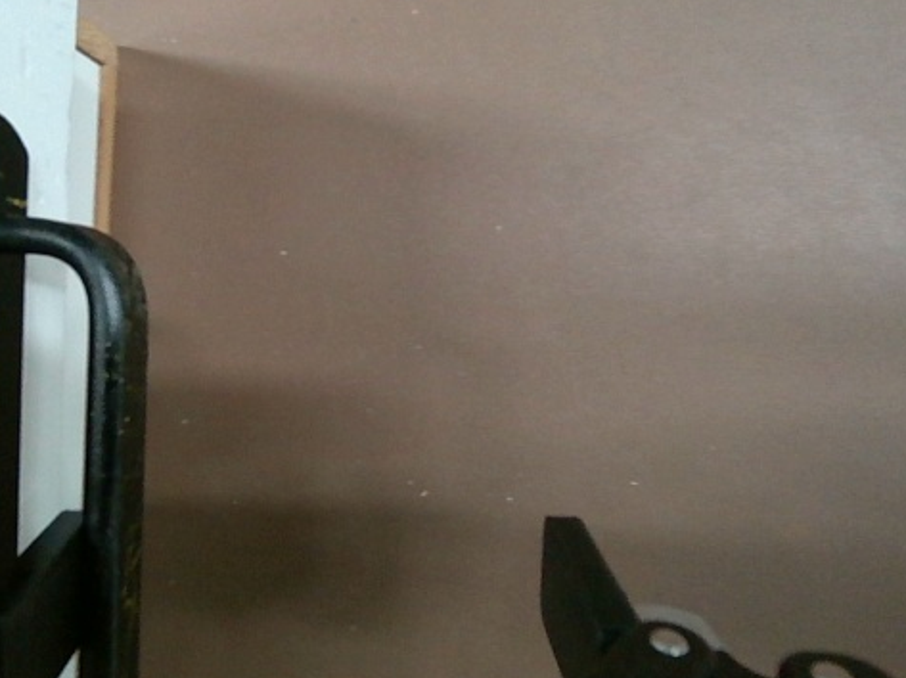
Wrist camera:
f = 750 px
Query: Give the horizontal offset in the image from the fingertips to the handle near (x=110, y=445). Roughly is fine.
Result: 0.04 m to the left
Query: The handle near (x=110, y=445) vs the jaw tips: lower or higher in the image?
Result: higher
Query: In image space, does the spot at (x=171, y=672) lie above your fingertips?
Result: no
